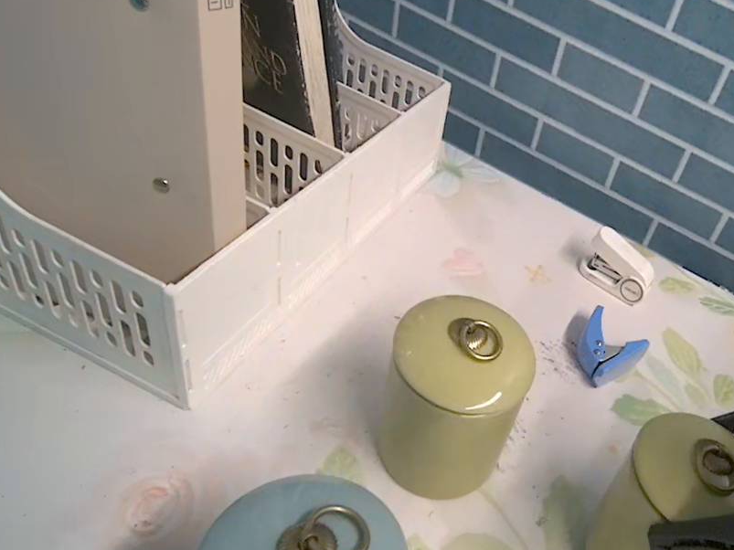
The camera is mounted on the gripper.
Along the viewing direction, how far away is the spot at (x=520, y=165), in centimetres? 69.3 centimetres
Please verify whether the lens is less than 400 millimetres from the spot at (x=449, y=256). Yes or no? no
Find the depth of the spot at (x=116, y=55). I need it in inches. 12.7 inches
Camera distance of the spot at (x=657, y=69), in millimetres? 545 millimetres
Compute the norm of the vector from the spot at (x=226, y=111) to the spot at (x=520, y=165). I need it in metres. 0.435 metres
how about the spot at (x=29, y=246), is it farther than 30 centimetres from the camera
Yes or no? yes
